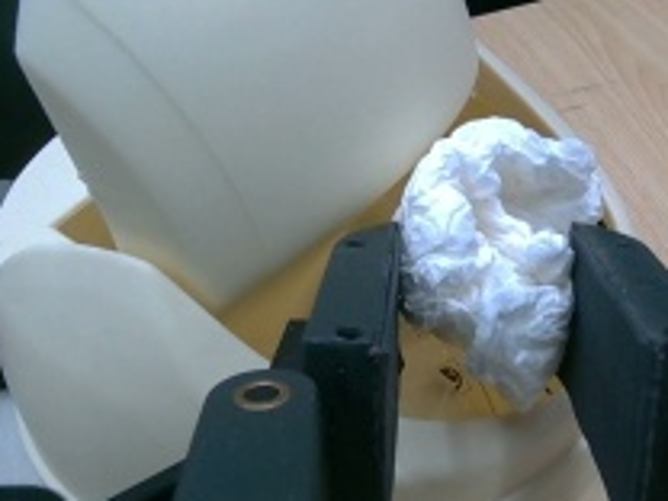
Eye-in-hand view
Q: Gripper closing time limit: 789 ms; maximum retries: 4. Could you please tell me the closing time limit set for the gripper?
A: The gripper's closing time limit is 789 ms.
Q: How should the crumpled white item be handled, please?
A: Grip it gently from both sides, as it looks soft and could be squashed or torn.
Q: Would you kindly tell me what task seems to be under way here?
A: The gripper seems to be either picking up a crumpled white wad or placing it into a container.
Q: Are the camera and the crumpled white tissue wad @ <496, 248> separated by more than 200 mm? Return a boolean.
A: false
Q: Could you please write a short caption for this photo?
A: A black gripper holds a crumpled white wad above a container with pale, smooth objects around it.
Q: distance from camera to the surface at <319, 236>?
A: approximately 123 mm
